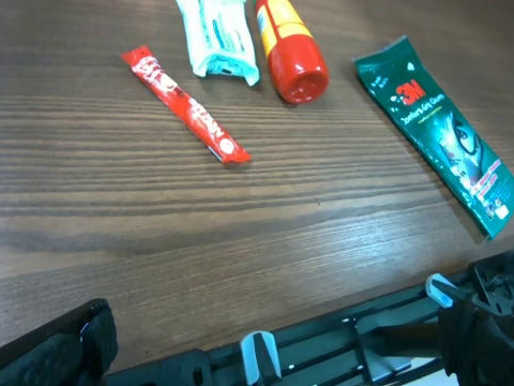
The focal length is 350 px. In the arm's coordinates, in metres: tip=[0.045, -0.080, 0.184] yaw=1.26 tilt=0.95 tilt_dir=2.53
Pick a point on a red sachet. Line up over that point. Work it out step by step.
Red sachet: pixel (187, 108)
Going straight down, the gripper lands at: (179, 340)
Gap right in the image ≈ -0.021 m, ignoring height (the point only appears right of the landing spot because of the viewpoint)
Gap up in the image ≈ 0.202 m
Image right, in the arm's axes = (cos(yaw), sin(yaw)) = (cos(1.26), sin(1.26)) = (0.306, 0.952)
Image up, in the arm's axes = (-sin(yaw), cos(yaw)) = (-0.952, 0.306)
Move = gap right × image right + gap up × image up = -0.021 × (0.306, 0.952) + 0.202 × (-0.952, 0.306) = (-0.199, 0.042) m
Goal = tip + move = (0.045, -0.080) + (-0.199, 0.042) = (-0.154, -0.038) m
Distance to move = √((-0.199)² + 0.042²) = 0.203 m
Lined up before moving (within 0.02 m)? 0.203 ≥ 0.02, so no
